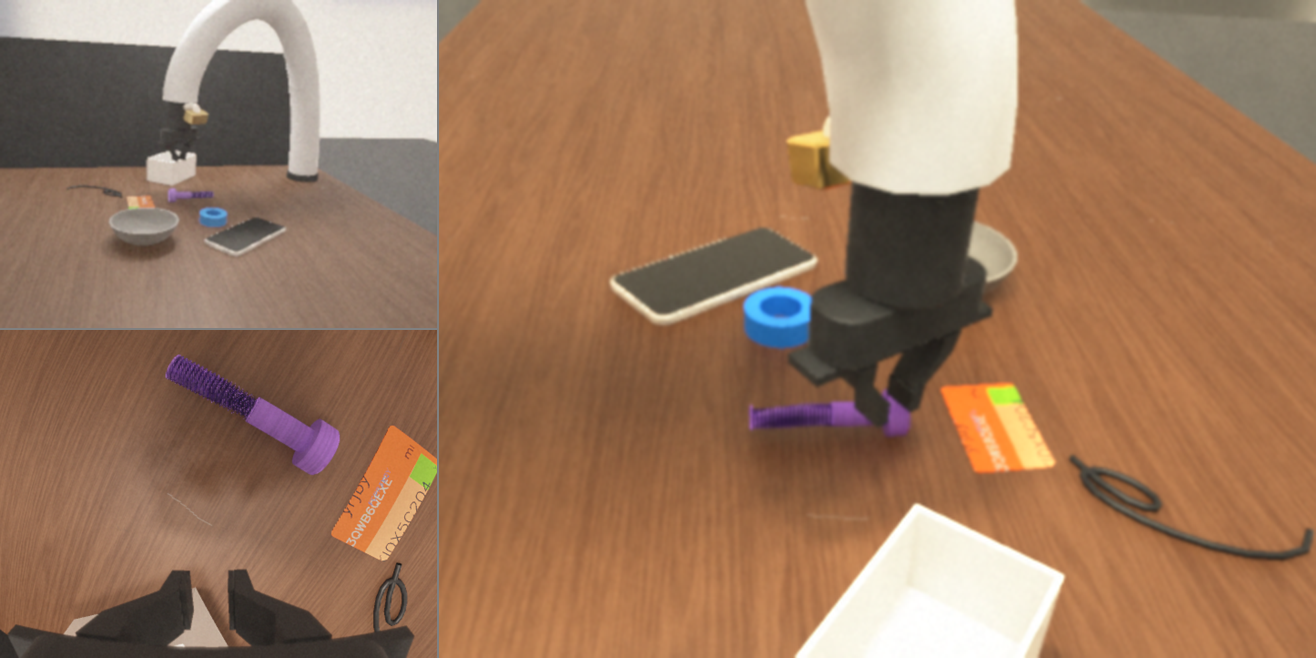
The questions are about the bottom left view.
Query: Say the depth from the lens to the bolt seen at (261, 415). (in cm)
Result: About 15.0 cm.
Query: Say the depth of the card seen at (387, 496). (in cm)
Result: About 17.8 cm.
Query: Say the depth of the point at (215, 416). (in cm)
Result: About 17.3 cm.
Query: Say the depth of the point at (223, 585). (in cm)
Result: About 20.1 cm.
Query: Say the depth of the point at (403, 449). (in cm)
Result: About 16.9 cm.
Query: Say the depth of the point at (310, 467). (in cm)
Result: About 15.3 cm.
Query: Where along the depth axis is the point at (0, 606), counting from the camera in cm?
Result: About 22.7 cm.
